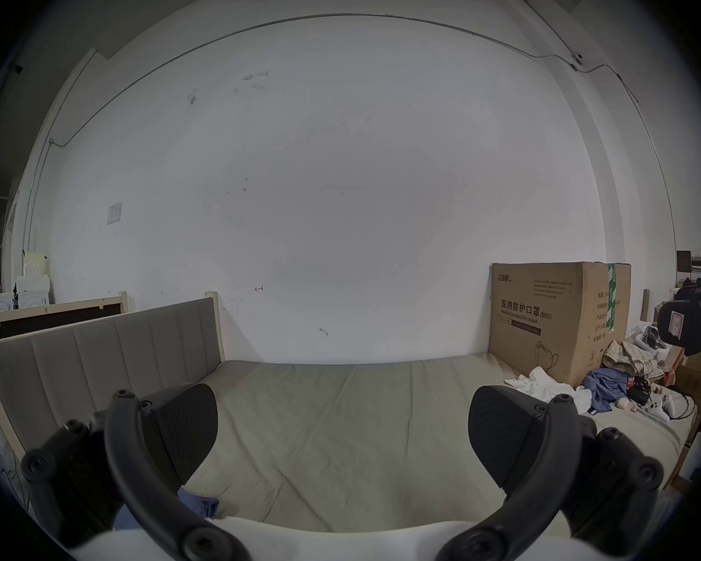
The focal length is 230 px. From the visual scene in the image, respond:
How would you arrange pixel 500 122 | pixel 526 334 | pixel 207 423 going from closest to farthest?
1. pixel 207 423
2. pixel 526 334
3. pixel 500 122

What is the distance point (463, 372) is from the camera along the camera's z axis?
35.39 inches

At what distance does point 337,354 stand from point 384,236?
65.3 cm

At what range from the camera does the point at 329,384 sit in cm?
88.9

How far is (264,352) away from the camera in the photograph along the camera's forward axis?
1139mm

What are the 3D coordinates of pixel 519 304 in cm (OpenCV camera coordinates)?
(79.3, 11.6, 87.3)

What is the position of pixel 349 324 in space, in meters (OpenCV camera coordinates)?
(-0.006, 0.224, 1.131)

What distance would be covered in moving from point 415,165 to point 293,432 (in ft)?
4.26

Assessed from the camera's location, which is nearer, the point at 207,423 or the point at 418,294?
the point at 207,423

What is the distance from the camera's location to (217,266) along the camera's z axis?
1.12 metres

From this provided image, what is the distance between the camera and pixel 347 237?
1112mm

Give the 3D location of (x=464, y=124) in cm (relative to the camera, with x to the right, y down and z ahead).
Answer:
(71.0, -96.3, 106.7)

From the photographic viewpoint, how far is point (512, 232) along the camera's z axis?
3.605 feet

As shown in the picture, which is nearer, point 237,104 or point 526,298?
point 526,298

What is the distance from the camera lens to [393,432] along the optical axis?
560mm

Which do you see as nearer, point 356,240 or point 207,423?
point 207,423

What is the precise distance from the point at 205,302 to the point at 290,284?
1.508ft

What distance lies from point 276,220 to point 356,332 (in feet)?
2.32

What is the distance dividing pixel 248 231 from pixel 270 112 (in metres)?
0.77

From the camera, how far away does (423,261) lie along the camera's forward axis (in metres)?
1.11

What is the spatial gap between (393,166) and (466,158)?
1.504 ft

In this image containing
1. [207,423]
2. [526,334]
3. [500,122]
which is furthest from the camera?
[500,122]

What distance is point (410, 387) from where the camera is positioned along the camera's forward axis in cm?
82.4
